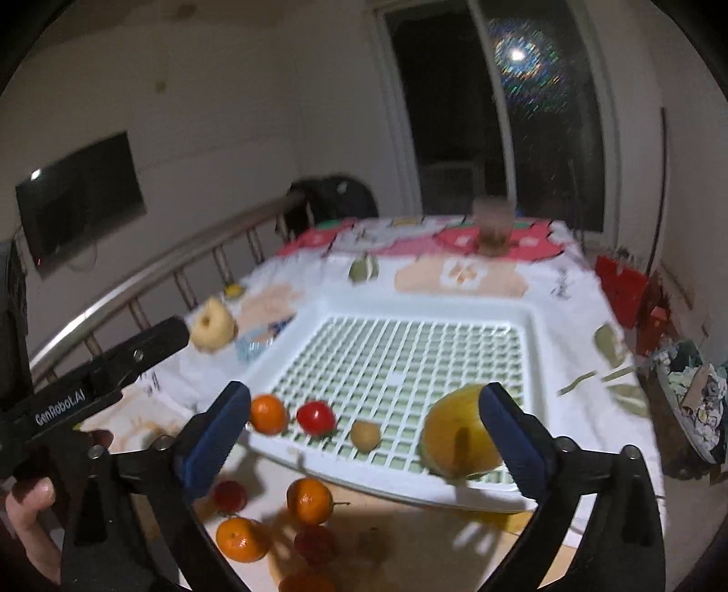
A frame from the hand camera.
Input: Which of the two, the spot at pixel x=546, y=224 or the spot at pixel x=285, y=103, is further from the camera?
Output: The spot at pixel x=285, y=103
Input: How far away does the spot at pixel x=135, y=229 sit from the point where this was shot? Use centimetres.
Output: 118.1 centimeters
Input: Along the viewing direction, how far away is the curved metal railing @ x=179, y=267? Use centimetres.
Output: 58.0 centimeters
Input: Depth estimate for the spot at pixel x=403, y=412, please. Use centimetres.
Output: 24.4 centimeters
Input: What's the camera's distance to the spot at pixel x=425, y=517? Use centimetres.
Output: 16.1 centimeters
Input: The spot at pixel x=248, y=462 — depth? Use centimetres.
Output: 23.0 centimeters
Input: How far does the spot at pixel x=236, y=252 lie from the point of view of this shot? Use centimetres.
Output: 186.3 centimeters
